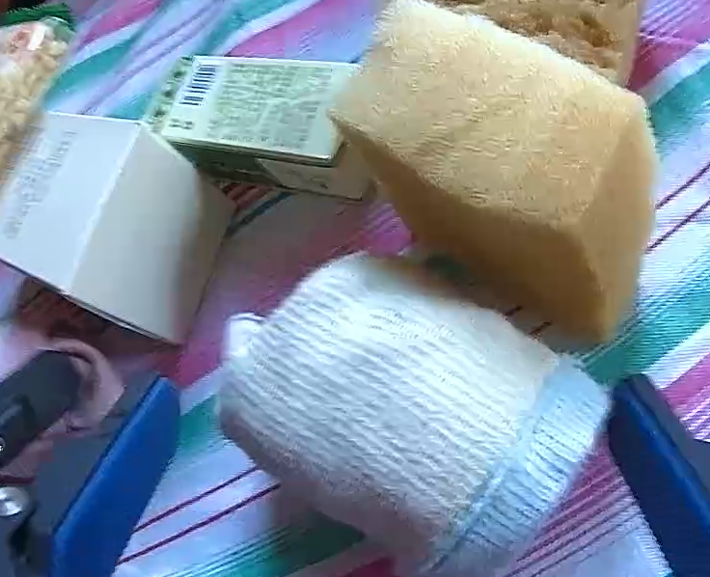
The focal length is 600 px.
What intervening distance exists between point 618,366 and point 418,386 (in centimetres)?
5.6

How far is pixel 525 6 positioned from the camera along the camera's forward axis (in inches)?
5.44

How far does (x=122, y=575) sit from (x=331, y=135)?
0.148 m

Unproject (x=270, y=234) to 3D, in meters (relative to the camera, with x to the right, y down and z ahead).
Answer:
(-0.026, -0.016, 0.181)

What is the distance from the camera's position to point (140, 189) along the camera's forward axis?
0.152 m

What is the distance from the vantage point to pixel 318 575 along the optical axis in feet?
0.463

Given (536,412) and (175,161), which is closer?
(536,412)

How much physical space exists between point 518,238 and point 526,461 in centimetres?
4.1

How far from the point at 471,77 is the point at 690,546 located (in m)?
0.093

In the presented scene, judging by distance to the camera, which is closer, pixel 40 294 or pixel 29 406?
pixel 29 406

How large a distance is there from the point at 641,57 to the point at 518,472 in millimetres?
126

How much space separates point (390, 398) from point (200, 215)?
0.096 metres

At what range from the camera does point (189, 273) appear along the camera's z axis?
17.7cm

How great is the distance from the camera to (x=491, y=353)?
0.107m

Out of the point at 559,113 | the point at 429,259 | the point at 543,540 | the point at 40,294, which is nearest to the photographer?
the point at 559,113

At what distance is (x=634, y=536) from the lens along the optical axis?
116mm

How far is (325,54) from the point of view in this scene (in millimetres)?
196

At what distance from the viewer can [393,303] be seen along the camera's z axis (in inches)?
4.55

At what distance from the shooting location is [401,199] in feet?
0.433

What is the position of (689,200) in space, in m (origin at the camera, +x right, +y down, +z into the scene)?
(0.086, -0.021, 0.134)

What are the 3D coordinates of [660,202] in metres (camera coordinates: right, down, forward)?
(0.079, -0.021, 0.138)

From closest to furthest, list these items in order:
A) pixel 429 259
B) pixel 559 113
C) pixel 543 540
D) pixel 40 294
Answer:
pixel 559 113 → pixel 543 540 → pixel 429 259 → pixel 40 294
